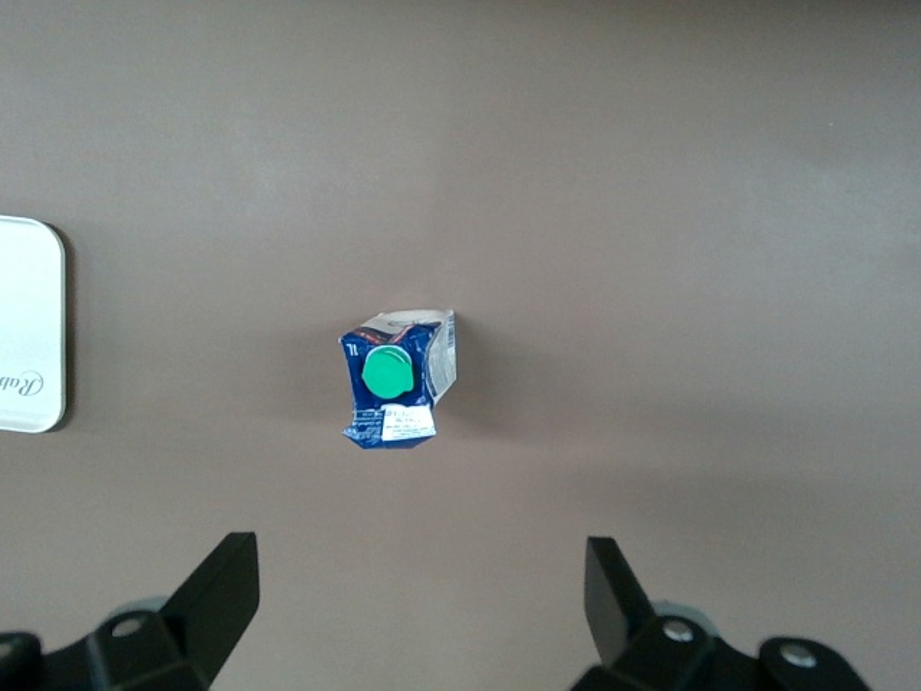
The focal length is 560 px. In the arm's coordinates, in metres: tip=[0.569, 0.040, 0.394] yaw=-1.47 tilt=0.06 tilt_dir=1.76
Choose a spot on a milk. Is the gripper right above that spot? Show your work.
Milk: pixel (396, 379)
Where the gripper would land: (471, 359)
Error right in the image ~ -0.042 m
Error up in the image ~ 0.016 m, after correcting for the viewing angle (in raw pixels, the point is below the landing spot)
Image right, in the arm's axes = (cos(yaw), sin(yaw)) = (cos(-1.47), sin(-1.47)) = (0.101, -0.995)
Image up, in the arm's axes = (-sin(yaw), cos(yaw)) = (0.995, 0.101)
Move = error right * image right + error up * image up = -0.042 * (0.101, -0.995) + 0.016 * (0.995, 0.101) = (0.012, 0.043) m
Target = tip + move = (0.569, 0.040) + (0.012, 0.043) = (0.581, 0.083) m
Distance to move = sqrt(0.012**2 + 0.043**2) = 0.045 m
Lined up (within 0.02 m)? 0.045 >= 0.02, so no
